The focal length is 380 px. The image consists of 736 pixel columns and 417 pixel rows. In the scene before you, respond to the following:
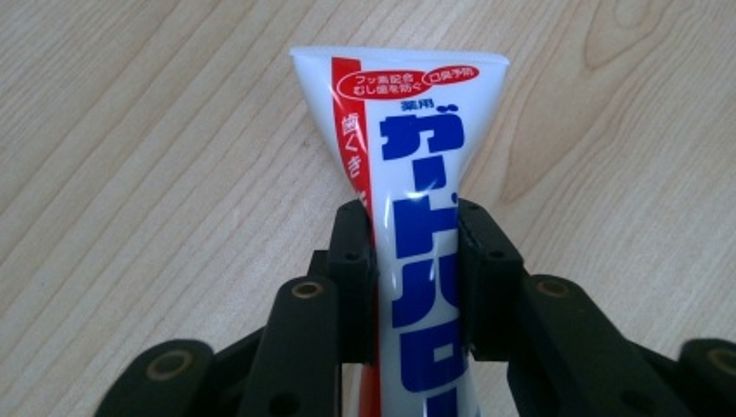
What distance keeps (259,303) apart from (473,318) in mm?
72

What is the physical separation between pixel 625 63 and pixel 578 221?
0.059 metres

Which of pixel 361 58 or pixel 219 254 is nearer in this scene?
pixel 361 58

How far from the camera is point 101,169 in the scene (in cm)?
12.5

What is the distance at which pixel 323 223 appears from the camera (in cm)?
12.5

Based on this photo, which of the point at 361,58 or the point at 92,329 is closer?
the point at 361,58

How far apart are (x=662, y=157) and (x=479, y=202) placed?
2.57 inches

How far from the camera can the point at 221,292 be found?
0.401ft

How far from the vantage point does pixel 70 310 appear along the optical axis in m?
0.121

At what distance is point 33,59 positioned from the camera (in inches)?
5.05

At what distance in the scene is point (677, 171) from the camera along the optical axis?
12.7cm

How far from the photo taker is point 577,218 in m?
0.126

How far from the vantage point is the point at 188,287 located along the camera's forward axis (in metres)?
0.122

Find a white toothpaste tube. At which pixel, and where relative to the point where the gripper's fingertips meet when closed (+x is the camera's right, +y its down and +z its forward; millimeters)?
[417, 164], offset (2, -18, -26)

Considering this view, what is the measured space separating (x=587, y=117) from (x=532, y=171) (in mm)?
28

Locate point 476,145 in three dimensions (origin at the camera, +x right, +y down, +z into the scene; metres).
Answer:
(0.027, -0.016, 0.094)

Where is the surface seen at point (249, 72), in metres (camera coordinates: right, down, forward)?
(-0.041, -0.047, 0.129)
